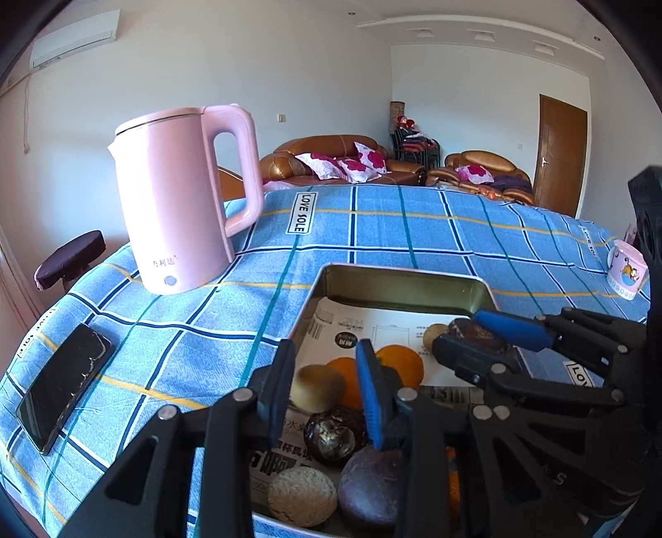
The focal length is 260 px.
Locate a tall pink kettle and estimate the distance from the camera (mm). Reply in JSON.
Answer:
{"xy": [182, 199], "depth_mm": 237}

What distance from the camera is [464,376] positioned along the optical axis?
102 millimetres

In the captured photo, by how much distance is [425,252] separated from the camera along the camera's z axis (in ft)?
1.023

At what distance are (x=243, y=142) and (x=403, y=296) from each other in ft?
0.804

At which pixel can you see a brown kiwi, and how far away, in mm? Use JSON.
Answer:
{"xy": [317, 387], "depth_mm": 117}

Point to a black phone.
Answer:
(62,387)

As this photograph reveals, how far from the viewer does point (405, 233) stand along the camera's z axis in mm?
339

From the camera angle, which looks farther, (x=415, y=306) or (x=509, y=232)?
(x=509, y=232)

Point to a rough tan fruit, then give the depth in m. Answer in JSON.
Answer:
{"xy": [302, 495], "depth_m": 0.083}

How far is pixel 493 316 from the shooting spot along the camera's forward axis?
0.128m

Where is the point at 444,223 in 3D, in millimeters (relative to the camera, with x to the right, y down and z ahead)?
(185, -91, 348)

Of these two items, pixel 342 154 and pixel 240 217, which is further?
pixel 342 154

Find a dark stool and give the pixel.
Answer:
[70,259]

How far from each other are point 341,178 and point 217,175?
2087mm

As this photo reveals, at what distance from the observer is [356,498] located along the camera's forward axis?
7.5 cm

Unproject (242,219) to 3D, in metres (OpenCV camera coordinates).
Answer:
(-0.103, -0.080, 0.303)

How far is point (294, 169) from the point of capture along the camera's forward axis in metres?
2.162

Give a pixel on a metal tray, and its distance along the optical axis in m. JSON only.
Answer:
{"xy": [397, 275], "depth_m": 0.214}

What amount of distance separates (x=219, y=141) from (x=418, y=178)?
2.432 meters

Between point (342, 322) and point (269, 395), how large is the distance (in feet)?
0.486

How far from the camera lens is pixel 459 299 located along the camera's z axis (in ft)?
0.696

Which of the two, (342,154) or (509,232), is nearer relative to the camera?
(509,232)

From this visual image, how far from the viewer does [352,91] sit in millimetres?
2794
